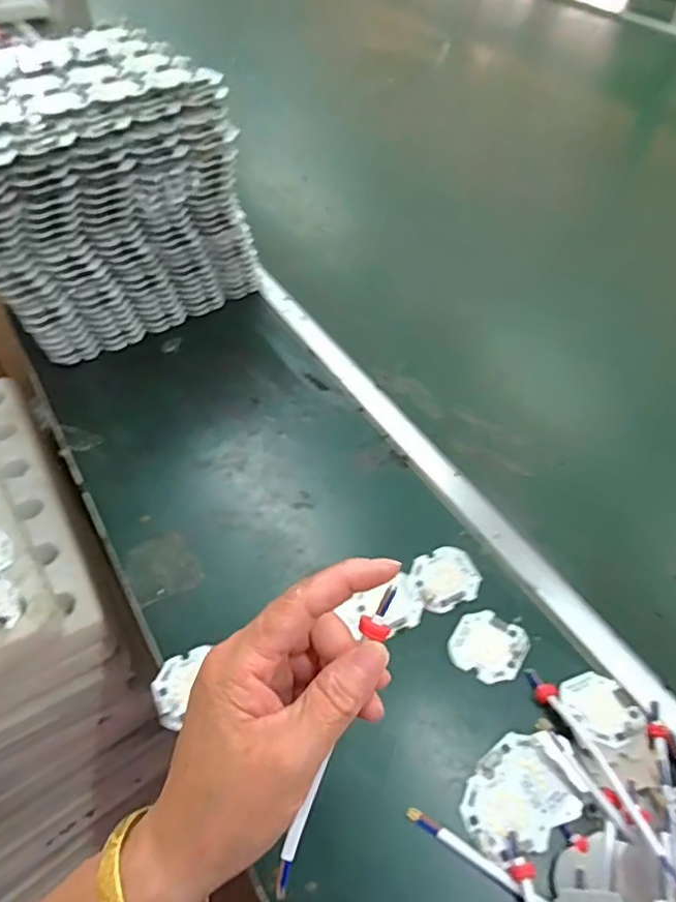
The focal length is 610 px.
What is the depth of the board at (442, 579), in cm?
45.5
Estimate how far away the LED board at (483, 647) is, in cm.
42.4
